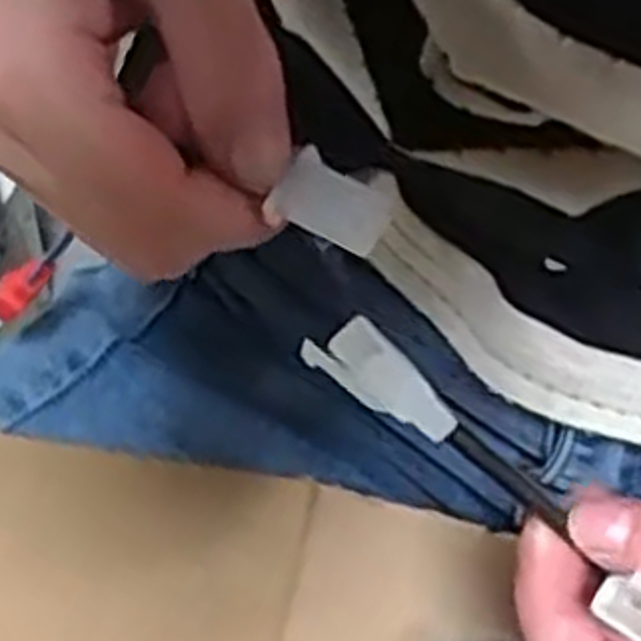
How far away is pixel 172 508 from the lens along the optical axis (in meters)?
0.405

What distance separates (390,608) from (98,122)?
0.247 m

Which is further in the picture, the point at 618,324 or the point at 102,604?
the point at 102,604

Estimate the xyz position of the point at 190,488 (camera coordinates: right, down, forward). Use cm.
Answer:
(-4.2, 5.4, 40.7)

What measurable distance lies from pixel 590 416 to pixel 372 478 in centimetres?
10.9

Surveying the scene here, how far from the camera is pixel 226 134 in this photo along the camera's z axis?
0.223m

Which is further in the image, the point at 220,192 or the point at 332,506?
the point at 332,506

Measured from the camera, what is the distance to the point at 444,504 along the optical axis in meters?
0.433

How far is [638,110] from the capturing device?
241 mm

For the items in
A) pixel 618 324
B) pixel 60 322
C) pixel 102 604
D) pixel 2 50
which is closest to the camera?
pixel 2 50

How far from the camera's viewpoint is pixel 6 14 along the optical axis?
0.701 feet

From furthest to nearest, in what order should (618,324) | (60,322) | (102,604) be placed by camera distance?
(60,322) > (102,604) > (618,324)

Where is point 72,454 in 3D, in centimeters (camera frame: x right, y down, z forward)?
(-7.7, 4.1, 38.9)

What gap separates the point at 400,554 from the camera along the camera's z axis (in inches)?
16.58

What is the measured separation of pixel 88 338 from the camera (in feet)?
1.433

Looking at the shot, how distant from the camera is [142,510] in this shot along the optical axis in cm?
40.0

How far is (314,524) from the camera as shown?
0.421 metres

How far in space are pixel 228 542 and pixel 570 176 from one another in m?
0.176

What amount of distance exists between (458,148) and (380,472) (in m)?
0.156

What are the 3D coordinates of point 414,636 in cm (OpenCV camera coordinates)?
(3.0, 10.3, 42.1)

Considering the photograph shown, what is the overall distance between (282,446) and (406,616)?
0.068 meters

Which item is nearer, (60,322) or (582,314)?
(582,314)

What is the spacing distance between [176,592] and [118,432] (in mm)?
56
